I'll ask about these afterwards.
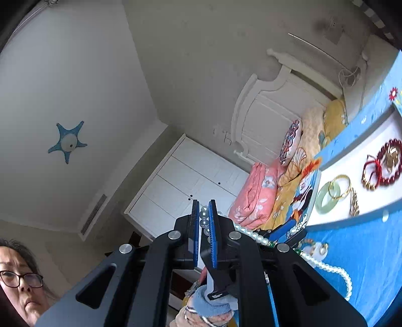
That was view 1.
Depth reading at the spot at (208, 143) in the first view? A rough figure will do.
2.5 m

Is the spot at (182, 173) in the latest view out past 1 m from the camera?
Yes

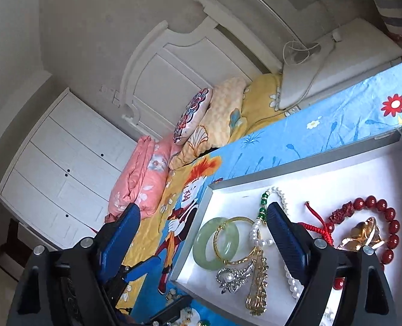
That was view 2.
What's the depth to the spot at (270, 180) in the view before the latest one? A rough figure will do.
1.2 m

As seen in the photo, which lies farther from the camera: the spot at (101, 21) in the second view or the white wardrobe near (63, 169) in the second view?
The white wardrobe near (63, 169) in the second view

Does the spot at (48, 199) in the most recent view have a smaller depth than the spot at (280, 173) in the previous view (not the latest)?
No

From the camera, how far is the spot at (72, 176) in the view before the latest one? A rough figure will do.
1.7 m

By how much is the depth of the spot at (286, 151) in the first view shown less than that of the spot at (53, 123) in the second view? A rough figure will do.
0.8 m

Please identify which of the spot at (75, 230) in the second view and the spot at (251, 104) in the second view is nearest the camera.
The spot at (251, 104) in the second view

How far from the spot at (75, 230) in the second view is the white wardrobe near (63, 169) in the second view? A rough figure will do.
0.7 m

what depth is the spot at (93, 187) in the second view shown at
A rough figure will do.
1.9 m

